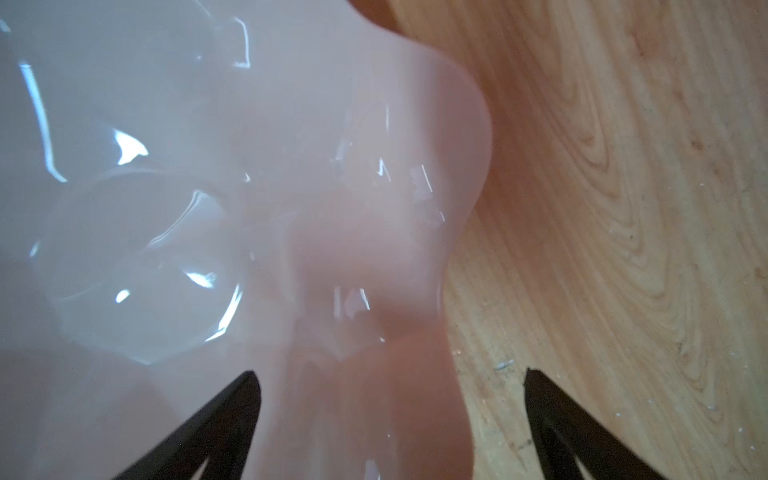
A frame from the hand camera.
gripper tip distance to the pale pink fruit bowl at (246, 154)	11.2 centimetres
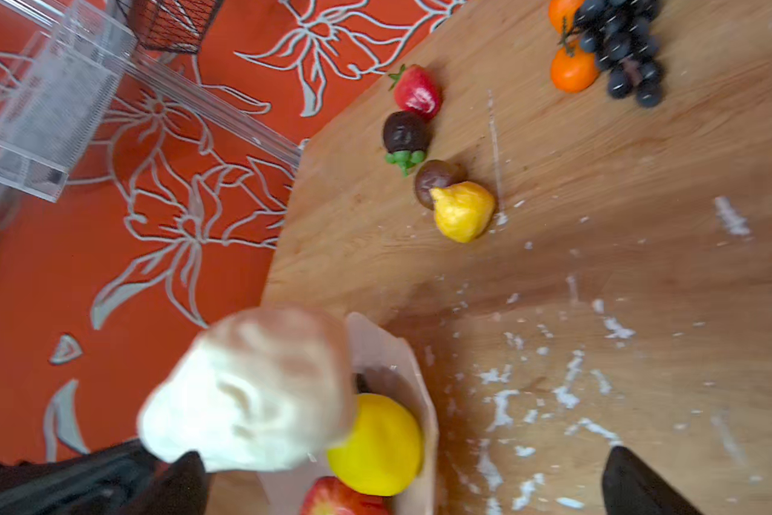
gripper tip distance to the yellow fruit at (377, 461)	23.0 centimetres
